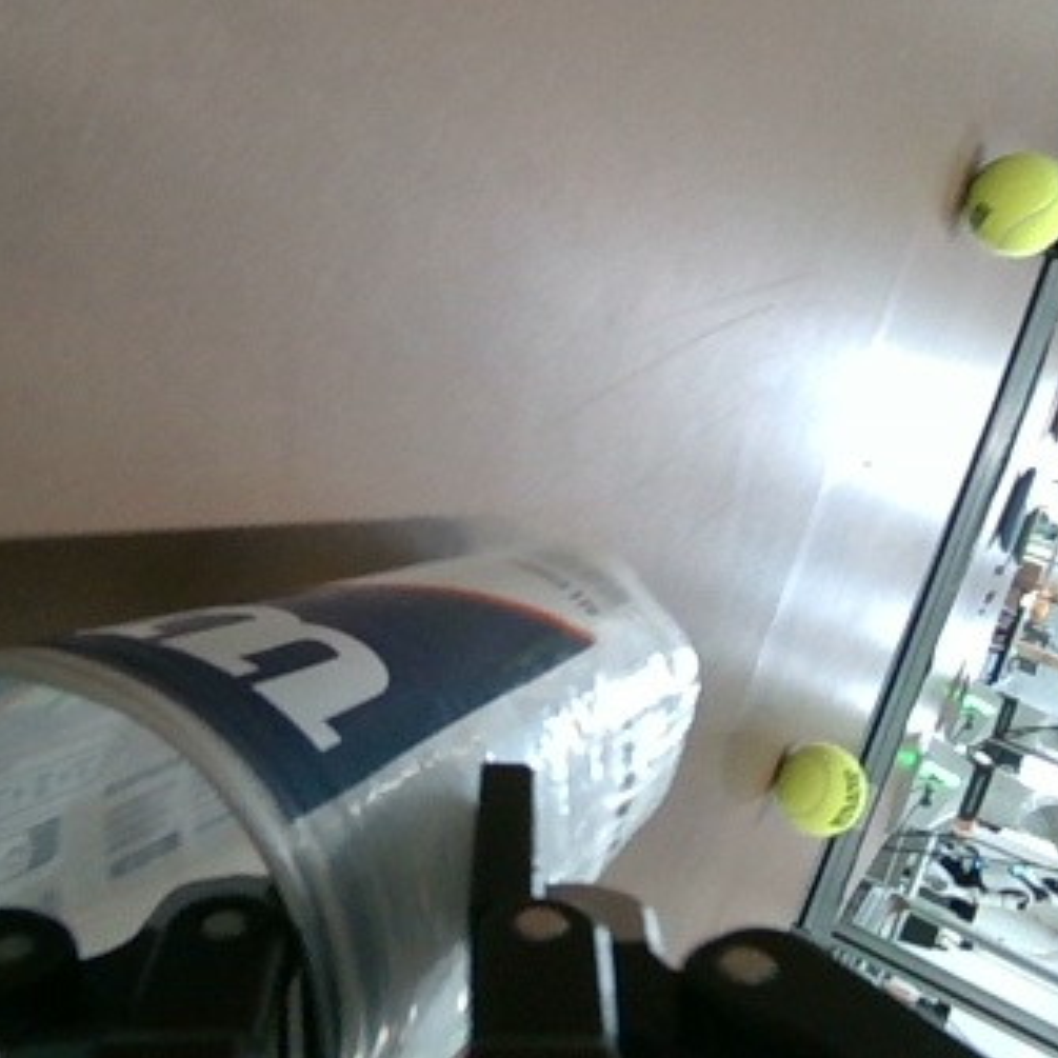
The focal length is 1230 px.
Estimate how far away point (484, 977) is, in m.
0.114
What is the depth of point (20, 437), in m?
0.176
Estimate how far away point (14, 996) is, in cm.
10.8
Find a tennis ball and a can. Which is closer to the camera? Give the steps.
Tennis ball: at (1021, 194), depth ~ 76.1 cm
Can: at (298, 740), depth ~ 13.3 cm
Depths: 13.3 < 76.1
Closer to the camera: can
